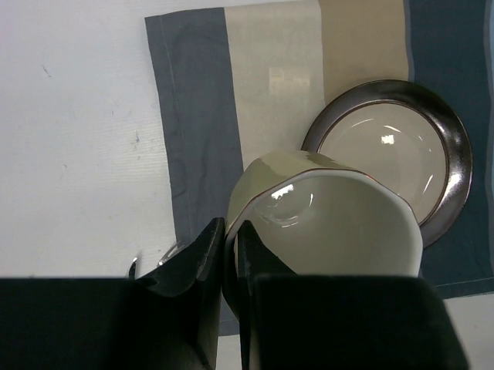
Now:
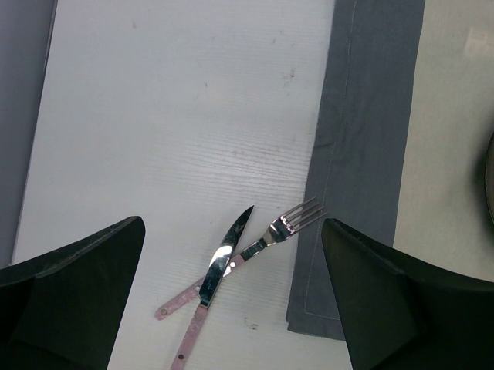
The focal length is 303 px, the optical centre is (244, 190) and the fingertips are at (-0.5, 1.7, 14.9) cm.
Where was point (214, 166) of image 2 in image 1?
[97, 233]
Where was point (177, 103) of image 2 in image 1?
[45, 188]
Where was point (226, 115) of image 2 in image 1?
[92, 187]
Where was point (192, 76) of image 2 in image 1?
[50, 161]
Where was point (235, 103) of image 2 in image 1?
[96, 176]
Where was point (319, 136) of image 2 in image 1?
[173, 187]
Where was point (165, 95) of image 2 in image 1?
[31, 183]
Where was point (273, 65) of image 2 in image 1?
[118, 134]
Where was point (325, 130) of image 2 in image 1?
[177, 181]
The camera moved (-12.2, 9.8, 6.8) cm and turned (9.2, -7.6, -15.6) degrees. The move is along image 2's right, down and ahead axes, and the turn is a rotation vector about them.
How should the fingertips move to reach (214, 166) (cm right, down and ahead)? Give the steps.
In image 1: (97, 233)
Lens distortion: small
With the camera's turn undone = (97, 233) rotated by (-9.2, 7.6, 15.6) degrees = (128, 245)
Shift in x = 128 - 214 = -86 px
Pixels from centre = 128 - 244 = -116 px
Depth = (focal length * move right - pixels from centre * move ahead) / shift = (303 * (-12.2) - (-116) * 6.8) / (-86) = (-3696.6 - (-788.8)) / (-86) = -2907.8 / (-86) = 33.8 cm
Right of the camera = (x - centre x) * depth / focal length = (214 - 244) * 33.8 / 303 = -3.3 cm
Down from the camera = (y - centre y) * depth / focal length = (166 - 190) * 33.8 / 303 = -2.7 cm
Offset = (right, down, depth) - fingertips = (-3.3, -2.7, 33.8) - (-0.5, 1.7, 14.9) = (-2.8, -4.4, 18.9) cm
Would closing now pinch that exact spot? no
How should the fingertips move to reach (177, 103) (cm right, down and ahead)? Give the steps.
In image 1: (45, 188)
Lens distortion: small
With the camera's turn undone = (45, 188) rotated by (-9.2, 7.6, 15.6) degrees = (99, 190)
Shift in y = 190 - 103 = 87 px
Pixels from centre = 190 - 190 = 0 px
Depth = (focal length * move down - pixels from centre * move ahead) / shift = (303 * 9.8 - 0 * 6.8) / 87 = (2969.4 - 0) / 87 = 2969.4 / 87 = 34.1 cm
Right of the camera = (x - centre x) * depth / focal length = (177 - 244) * 34.1 / 303 = -7.5 cm
Down from the camera = (y - centre y) * depth / focal length = (103 - 190) * 34.1 / 303 = -9.8 cm
Offset = (right, down, depth) - fingertips = (-7.5, -9.8, 34.1) - (-0.5, 1.7, 14.9) = (-7.0, -11.5, 19.2) cm
Would closing now pinch that exact spot? no
